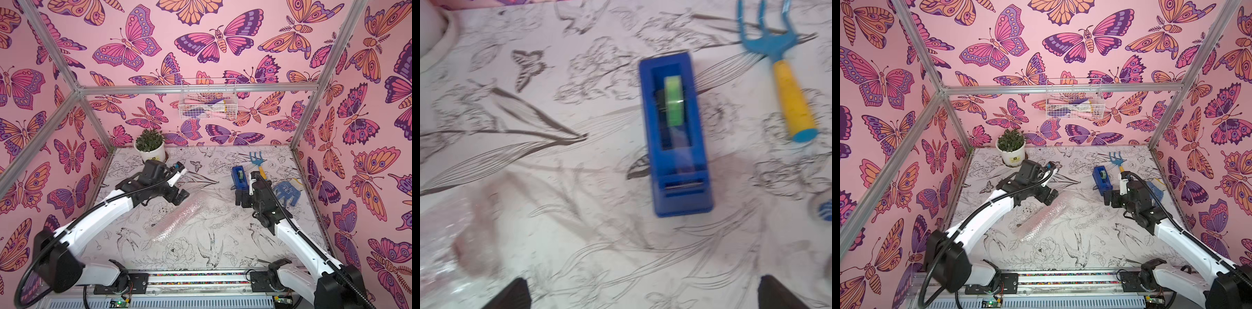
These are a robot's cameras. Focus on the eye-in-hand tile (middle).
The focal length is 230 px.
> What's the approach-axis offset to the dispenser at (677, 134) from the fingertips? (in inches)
6.1 inches
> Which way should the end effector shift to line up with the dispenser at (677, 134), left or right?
right
